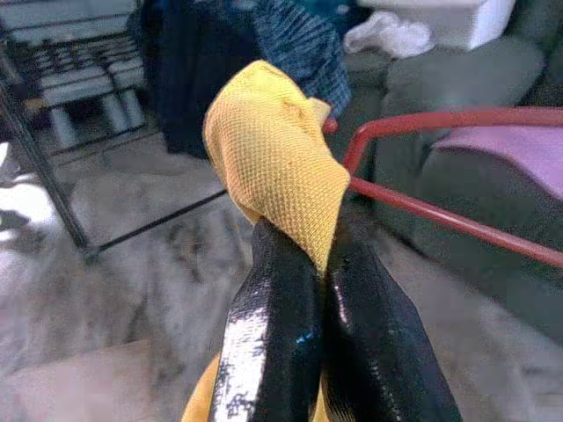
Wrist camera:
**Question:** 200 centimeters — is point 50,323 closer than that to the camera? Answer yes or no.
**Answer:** Yes.

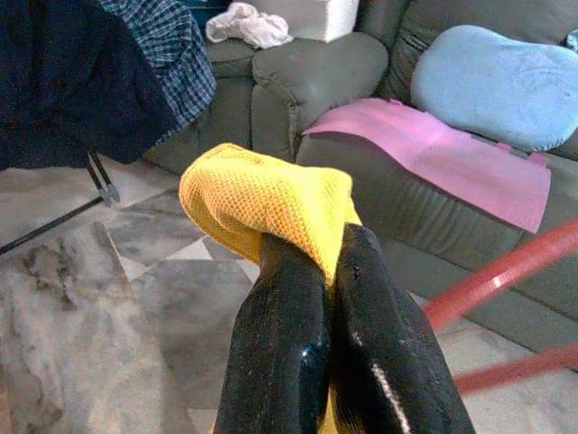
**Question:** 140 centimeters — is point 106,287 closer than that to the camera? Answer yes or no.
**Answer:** Yes.

